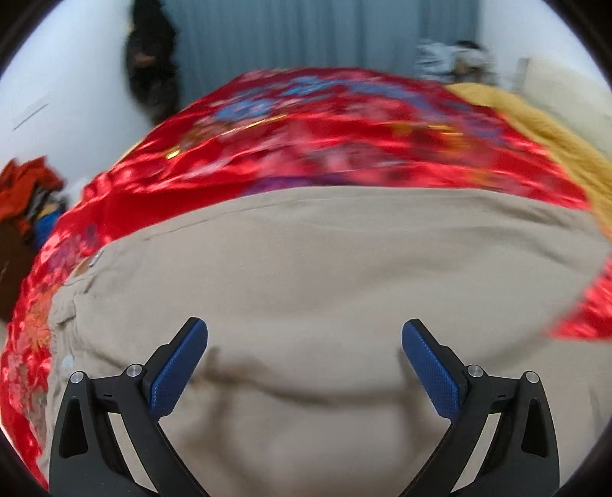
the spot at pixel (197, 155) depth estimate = 30 cm
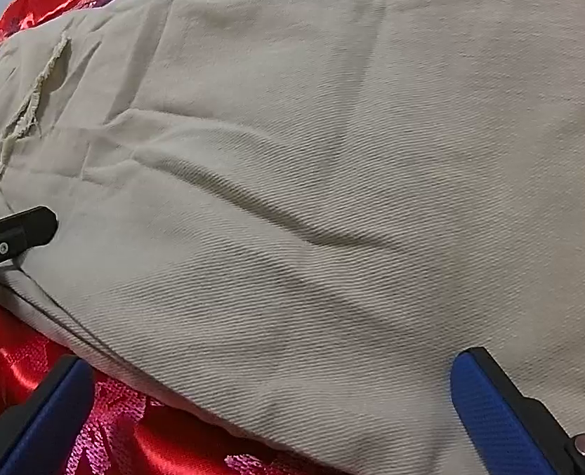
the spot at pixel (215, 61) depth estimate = 19 cm
